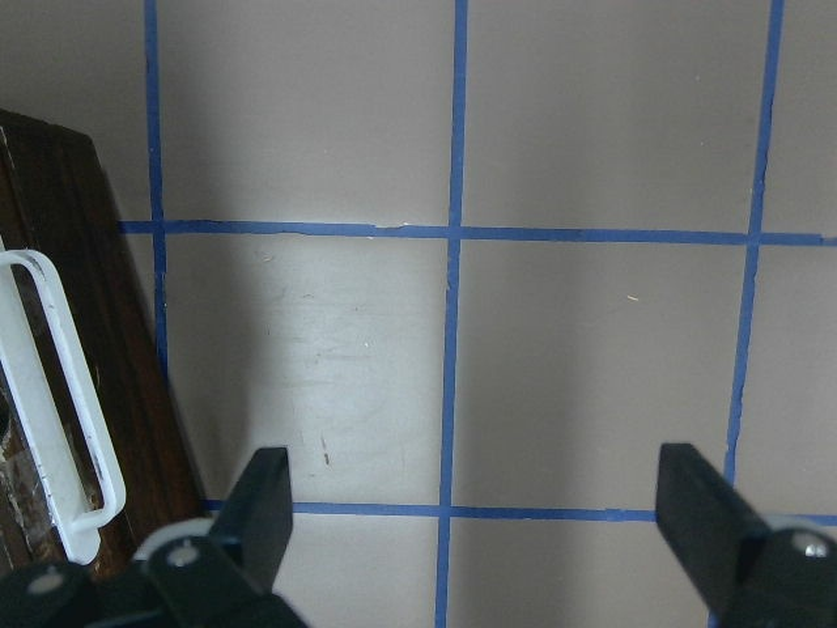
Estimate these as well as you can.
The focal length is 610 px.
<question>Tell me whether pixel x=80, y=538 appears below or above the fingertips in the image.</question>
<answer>below</answer>
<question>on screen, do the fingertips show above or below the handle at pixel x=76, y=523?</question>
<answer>above</answer>
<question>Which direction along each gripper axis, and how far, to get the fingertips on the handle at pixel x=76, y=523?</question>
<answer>left by 210 mm, down by 113 mm, forward by 153 mm</answer>
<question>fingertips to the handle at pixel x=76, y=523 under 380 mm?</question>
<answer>yes</answer>
